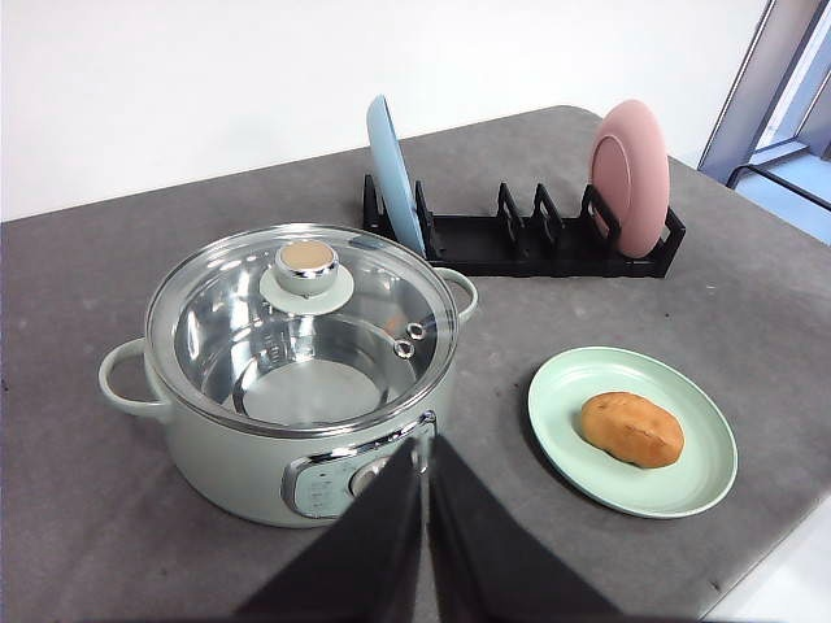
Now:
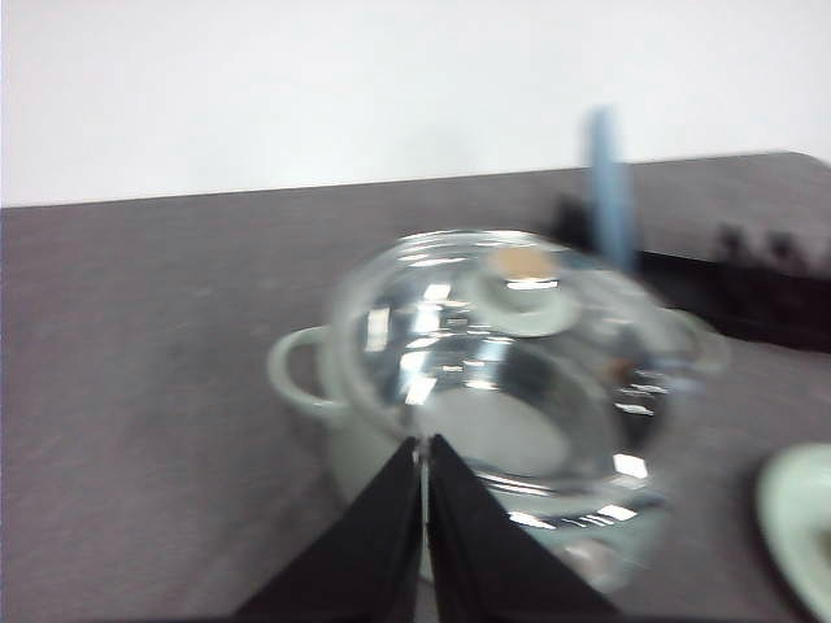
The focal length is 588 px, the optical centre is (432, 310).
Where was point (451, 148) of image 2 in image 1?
[252, 141]
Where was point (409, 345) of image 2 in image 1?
[232, 339]
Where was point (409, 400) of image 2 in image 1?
[238, 385]
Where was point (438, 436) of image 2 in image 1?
on the gripper
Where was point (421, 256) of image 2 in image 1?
[223, 259]
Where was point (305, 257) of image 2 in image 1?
[122, 271]
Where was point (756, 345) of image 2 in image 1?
[529, 280]
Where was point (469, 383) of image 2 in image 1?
[291, 358]
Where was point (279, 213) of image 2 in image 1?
[87, 231]
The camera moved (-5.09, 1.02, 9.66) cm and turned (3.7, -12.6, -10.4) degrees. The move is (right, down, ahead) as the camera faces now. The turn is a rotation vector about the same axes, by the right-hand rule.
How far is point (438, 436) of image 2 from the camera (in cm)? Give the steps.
Match in image 1: it moves with the camera, so can't triangulate
Estimated depth ≈ 13.3 cm
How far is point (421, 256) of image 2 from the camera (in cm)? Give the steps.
Match in image 1: (223, 259)
Lens distortion: small
Without the rotation = (223, 259) rotated by (-3.7, 12.6, 10.4) degrees = (369, 275)
Parallax in x = 369 - 421 = -52 px
Pixels from centre = 369 - 432 = -63 px
Depth = (focal length * move right - pixels from centre * move ahead) / parallax = (588 * (-5.09) - (-63) * 9.66) / (-52) = (-2992.92 - (-608.58)) / (-52) = -2384.34 / (-52) = 45.9 cm
